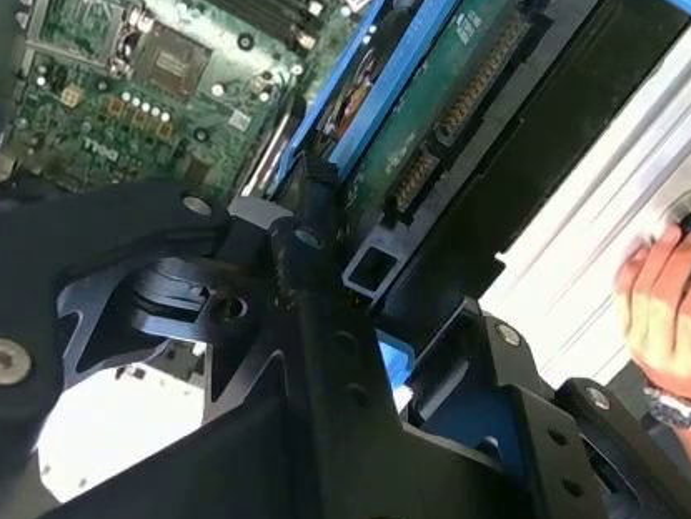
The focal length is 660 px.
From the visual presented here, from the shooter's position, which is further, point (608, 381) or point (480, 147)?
point (608, 381)

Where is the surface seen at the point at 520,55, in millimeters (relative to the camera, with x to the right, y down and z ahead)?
(29, -34, 109)

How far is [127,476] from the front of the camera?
0.222ft

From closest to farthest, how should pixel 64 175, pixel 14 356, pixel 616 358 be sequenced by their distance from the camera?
pixel 14 356
pixel 64 175
pixel 616 358

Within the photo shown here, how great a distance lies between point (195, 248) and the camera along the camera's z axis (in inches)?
4.44

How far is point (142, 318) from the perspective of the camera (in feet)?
0.361

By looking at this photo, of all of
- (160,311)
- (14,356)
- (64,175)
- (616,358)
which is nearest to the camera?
(14,356)

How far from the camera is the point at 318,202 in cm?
14.6

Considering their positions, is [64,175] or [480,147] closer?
[480,147]

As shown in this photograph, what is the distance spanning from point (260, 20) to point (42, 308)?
37.9 cm

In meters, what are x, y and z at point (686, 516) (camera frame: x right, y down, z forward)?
(0.051, 0.038, 0.099)

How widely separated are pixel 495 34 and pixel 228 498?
0.084 metres

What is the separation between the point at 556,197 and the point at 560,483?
1.471 feet

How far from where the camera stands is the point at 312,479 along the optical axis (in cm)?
7.0

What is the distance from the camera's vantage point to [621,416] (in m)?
0.119

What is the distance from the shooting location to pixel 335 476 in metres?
0.070

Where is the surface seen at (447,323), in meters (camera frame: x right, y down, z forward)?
(0.021, 0.013, 0.135)

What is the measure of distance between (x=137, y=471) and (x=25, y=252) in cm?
3.4

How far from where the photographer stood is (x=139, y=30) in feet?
1.412

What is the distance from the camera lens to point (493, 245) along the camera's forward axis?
0.410 ft

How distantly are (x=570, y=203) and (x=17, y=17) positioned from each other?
0.406 m

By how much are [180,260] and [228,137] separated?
375mm

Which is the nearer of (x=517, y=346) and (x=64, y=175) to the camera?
(x=517, y=346)
